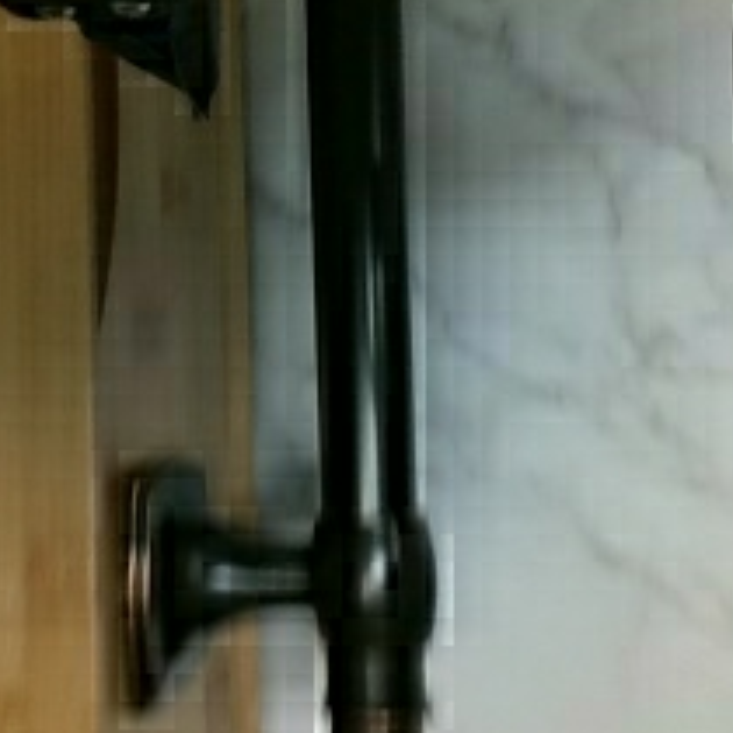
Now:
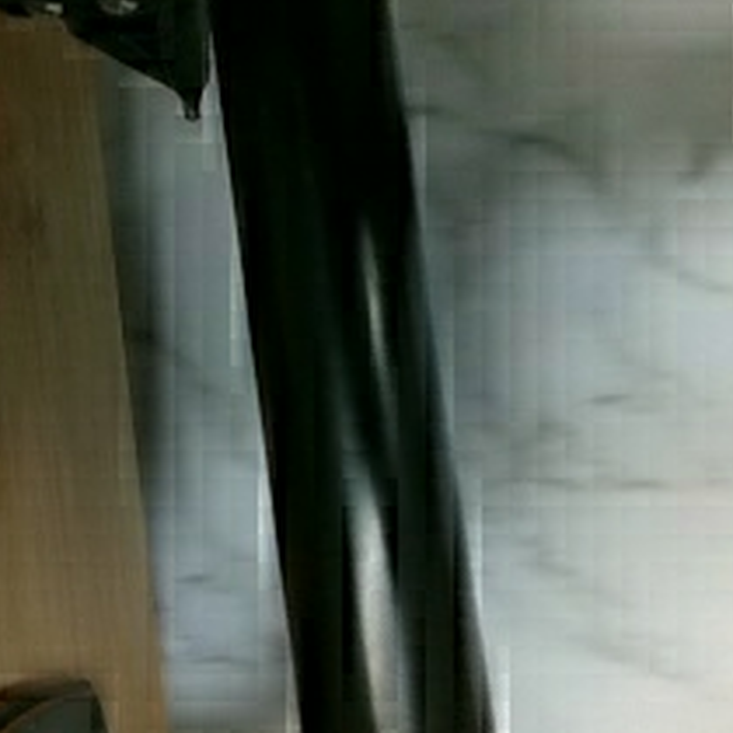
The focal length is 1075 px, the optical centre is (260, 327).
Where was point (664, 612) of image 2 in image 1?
[729, 459]
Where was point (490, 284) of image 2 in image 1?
[633, 238]
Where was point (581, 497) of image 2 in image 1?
[681, 382]
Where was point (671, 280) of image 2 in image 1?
out of view
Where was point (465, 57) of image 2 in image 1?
[631, 82]
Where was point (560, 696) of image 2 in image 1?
[654, 509]
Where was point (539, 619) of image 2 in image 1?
[645, 459]
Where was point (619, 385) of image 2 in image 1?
[714, 311]
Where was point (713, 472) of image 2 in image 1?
out of view
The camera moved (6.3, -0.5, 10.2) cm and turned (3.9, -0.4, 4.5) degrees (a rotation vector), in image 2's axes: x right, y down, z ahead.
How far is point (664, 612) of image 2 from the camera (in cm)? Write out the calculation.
In image 1: (729, 459)
Lens distortion: small
Corrected for the turn = (729, 459) rotated by (-3.9, 0.4, -4.5) degrees = (754, 496)
Disparity in y = 496 − 612 = -116 px
Pixels from centre = 496 − 327 = 169 px
Depth = (focal length × move down − pixels from centre × move ahead) ÷ disparity = (1075 × (-0.5) − 169 × 10.2) ÷ (-116) = (-537.5 − 1723.8) ÷ (-116) = -2261.3 ÷ (-116) = 19.5 cm
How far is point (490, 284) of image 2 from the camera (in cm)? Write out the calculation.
In image 1: (633, 238)
Lens distortion: small
Corrected for the turn = (633, 238) rotated by (-3.9, 0.4, -4.5) degrees = (635, 282)
Disparity in x = 635 − 490 = 145 px
Pixels from centre = 635 − 260 = 375 px
Depth = (focal length × move right − pixels from centre × move ahead) ÷ disparity = (1075 × 6.3 − 375 × 10.2) ÷ 145 = (6772.5 − 3825) ÷ 145 = 2947.5 ÷ 145 = 20.3 cm
